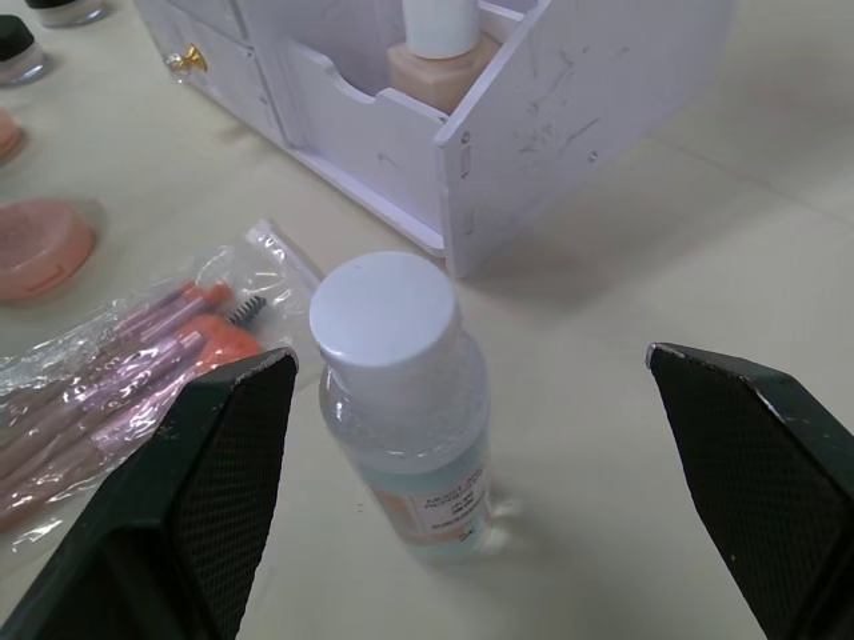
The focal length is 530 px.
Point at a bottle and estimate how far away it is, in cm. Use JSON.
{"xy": [404, 392], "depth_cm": 8.0}
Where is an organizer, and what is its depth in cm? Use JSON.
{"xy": [585, 74], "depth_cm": 18.7}
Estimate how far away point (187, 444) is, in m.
0.063
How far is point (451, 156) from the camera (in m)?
0.164
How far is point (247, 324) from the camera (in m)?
0.205
